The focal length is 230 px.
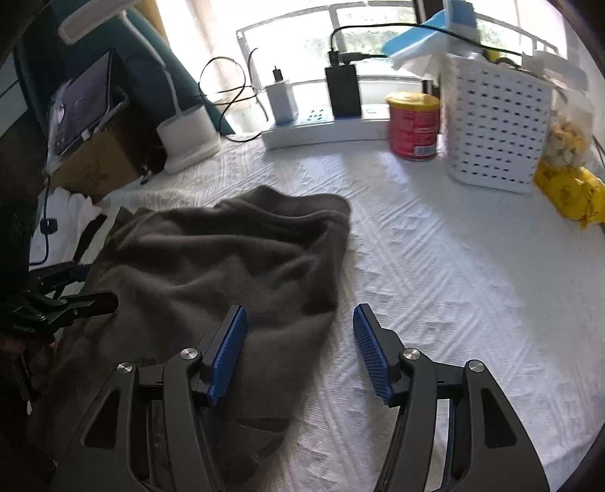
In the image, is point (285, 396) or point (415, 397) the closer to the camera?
point (415, 397)

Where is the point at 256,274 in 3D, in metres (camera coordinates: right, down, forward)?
(-0.025, 0.016, 0.133)

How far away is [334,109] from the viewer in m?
0.241

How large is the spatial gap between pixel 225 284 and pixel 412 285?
0.110m

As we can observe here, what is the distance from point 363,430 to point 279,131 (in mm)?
298

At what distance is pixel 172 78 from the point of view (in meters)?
0.256

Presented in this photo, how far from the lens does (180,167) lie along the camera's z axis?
311 mm

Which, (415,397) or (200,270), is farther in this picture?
(200,270)

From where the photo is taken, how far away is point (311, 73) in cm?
145.3

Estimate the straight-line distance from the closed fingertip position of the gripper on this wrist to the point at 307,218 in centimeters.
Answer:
5.6

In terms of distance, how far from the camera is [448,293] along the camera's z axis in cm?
11.5

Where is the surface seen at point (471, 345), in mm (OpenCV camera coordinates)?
(92, 52, 91)

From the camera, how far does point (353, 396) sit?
95mm

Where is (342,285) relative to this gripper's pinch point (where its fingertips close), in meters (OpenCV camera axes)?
(0.025, -0.014, 0.008)

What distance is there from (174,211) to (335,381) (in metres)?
0.179

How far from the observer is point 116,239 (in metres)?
0.183

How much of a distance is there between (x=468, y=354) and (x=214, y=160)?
13.97 inches

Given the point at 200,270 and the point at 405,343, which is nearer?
the point at 405,343

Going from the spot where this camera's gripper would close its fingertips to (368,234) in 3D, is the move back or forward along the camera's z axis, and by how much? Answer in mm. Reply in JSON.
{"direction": "forward", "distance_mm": 29}

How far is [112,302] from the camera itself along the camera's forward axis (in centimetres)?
13.3

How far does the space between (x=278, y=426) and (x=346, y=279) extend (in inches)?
3.68

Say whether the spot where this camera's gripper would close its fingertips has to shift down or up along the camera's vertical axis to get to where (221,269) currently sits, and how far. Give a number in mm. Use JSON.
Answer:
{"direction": "up", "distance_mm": 23}

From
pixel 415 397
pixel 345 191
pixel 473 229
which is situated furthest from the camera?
pixel 345 191

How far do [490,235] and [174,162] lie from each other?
40.9 centimetres

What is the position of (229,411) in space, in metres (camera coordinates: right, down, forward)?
(-0.034, 0.079, 0.088)

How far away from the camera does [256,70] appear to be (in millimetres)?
1480

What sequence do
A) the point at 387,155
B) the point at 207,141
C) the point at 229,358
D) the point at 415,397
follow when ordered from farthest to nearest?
1. the point at 207,141
2. the point at 387,155
3. the point at 229,358
4. the point at 415,397
